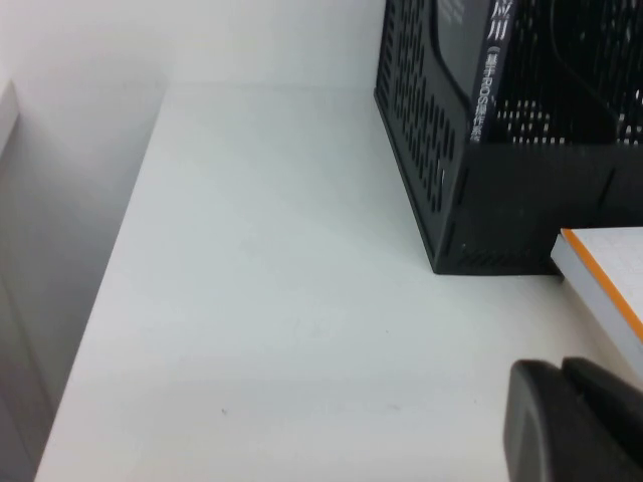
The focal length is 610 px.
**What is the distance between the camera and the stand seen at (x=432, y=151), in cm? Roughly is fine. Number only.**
39

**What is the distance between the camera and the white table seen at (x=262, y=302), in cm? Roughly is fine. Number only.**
34

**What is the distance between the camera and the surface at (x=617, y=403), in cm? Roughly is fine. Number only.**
9

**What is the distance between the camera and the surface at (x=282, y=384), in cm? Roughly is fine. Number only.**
30

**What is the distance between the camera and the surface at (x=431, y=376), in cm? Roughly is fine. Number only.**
32

